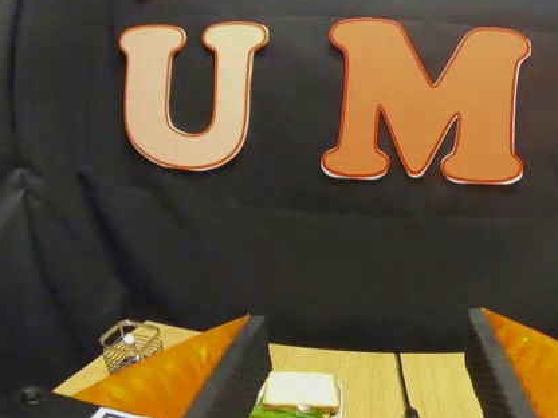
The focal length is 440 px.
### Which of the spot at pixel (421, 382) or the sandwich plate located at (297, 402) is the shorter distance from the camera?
sandwich plate located at (297, 402)

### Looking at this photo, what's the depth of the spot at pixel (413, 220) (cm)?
77.0

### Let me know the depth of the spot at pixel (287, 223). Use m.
0.829

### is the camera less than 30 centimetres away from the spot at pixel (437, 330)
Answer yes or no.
no

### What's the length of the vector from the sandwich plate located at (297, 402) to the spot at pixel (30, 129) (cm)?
84.2

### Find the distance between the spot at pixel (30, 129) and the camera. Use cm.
87.4

